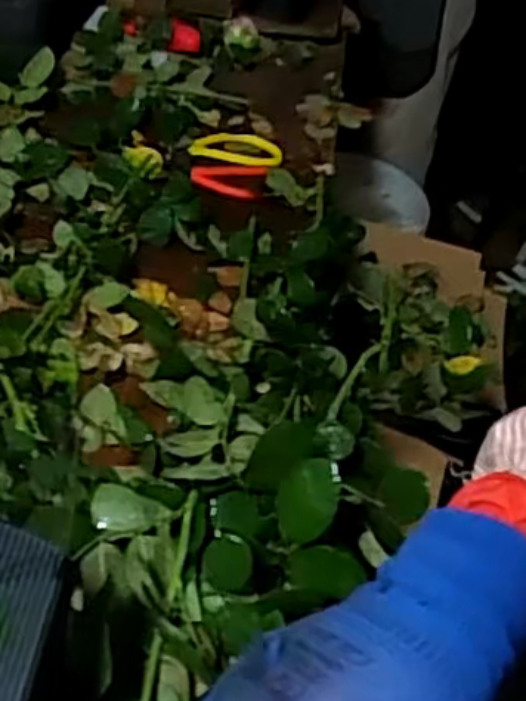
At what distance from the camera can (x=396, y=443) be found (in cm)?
104.1

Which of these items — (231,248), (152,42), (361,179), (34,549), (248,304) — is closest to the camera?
(34,549)

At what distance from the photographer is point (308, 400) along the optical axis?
0.744m

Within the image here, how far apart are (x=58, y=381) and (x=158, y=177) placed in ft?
0.924

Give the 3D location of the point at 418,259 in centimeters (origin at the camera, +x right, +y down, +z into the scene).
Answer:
(20.9, -12.4, 123.0)

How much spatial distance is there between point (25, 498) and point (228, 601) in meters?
0.145

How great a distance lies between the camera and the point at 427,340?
1.146m

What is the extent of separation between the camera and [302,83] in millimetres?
1124

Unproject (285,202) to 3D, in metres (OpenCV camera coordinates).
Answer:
(0.023, -0.147, 0.903)

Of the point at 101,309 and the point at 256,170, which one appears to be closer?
the point at 101,309

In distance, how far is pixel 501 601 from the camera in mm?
373

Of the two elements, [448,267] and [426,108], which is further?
[426,108]

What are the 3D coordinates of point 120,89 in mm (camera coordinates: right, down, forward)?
(-165, -302, 1030)

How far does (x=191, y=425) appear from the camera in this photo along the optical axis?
0.679 m

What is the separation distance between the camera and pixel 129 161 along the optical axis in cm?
91.0

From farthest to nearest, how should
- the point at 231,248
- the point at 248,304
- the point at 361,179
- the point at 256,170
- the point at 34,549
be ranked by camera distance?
1. the point at 361,179
2. the point at 256,170
3. the point at 231,248
4. the point at 248,304
5. the point at 34,549

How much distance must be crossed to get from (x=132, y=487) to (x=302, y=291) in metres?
0.220

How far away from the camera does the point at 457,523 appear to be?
39.8 cm

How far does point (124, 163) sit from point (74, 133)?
0.071 m

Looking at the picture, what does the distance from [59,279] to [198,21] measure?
20.83 inches

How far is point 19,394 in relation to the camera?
0.645m

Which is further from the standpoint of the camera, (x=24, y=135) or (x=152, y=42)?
(x=152, y=42)

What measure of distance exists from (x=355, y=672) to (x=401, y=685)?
0.65 inches
